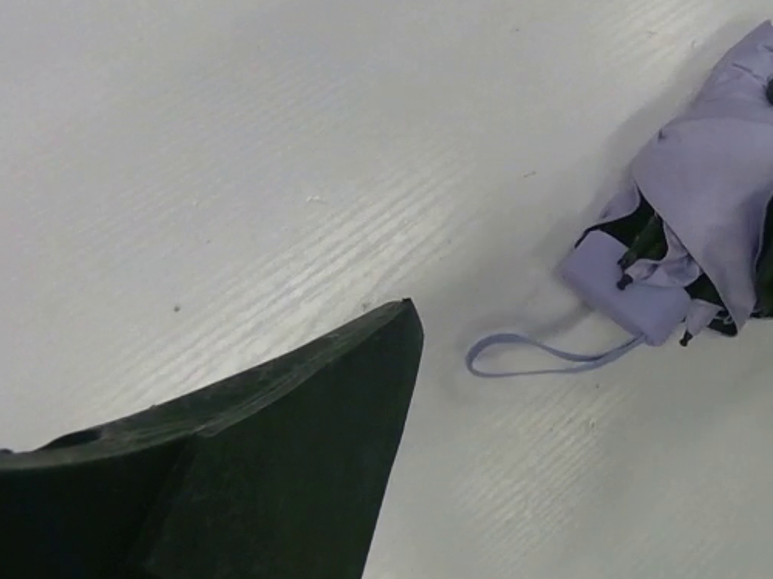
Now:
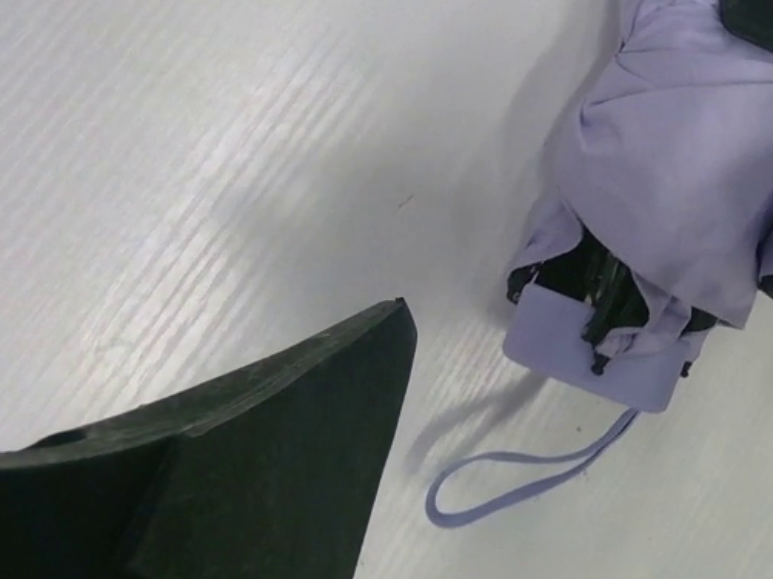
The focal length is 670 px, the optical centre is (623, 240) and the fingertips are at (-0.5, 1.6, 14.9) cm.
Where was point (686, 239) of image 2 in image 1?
[709, 214]
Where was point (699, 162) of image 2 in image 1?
[729, 167]
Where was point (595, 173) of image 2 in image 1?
[658, 159]
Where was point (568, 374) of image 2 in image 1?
[601, 290]
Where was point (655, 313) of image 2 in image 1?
[672, 255]
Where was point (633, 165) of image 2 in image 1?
[686, 161]
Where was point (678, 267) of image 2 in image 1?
[699, 233]
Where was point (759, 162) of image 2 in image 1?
[768, 175]
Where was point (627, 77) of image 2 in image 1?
[695, 113]
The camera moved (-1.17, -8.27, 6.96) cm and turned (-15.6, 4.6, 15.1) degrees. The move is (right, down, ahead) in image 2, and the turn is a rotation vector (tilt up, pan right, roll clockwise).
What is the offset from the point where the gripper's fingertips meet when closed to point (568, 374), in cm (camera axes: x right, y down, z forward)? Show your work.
In image 1: (601, 290)
Lens distortion: small
Without the rotation = (601, 290) rotated by (15.6, -4.6, -15.1) degrees = (536, 119)
Parallax in y = 119 - 374 = -255 px
Pixels from centre = 119 - 240 = -121 px
Depth = (focal length * move down - pixels from centre * move ahead) / parallax = (670 * (-8.27) - (-121) * 6.96) / (-255) = (-5540.9 - (-842.16)) / (-255) = -4698.74 / (-255) = 18.4 cm
Right of the camera = (x - centre x) * depth / focal length = (568 - 623) * 18.4 / 670 = -1.5 cm
Down from the camera = (y - centre y) * depth / focal length = (374 - 240) * 18.4 / 670 = 3.7 cm
Offset = (right, down, depth) - fingertips = (-1.5, 3.7, 18.4) - (-0.5, 1.6, 14.9) = (-1.0, 2.1, 3.5) cm
Would the fingertips close on that exact spot? no
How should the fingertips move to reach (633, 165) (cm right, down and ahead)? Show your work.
In image 1: (686, 161)
Lens distortion: small
Without the rotation = (686, 161) rotated by (15.6, -4.6, -15.1) degrees = (585, -40)
Parallax in y = -40 - 165 = -205 px
Pixels from centre = -40 - 240 = -280 px
Depth = (focal length * move down - pixels from centre * move ahead) / parallax = (670 * (-8.27) - (-280) * 6.96) / (-205) = (-5540.9 - (-1948.8)) / (-205) = -3592.1 / (-205) = 17.5 cm
Right of the camera = (x - centre x) * depth / focal length = (633 - 623) * 17.5 / 670 = 0.3 cm
Down from the camera = (y - centre y) * depth / focal length = (165 - 240) * 17.5 / 670 = -2.0 cm
Offset = (right, down, depth) - fingertips = (0.3, -2.0, 17.5) - (-0.5, 1.6, 14.9) = (0.8, -3.6, 2.6) cm
Would the fingertips close on that exact spot? no
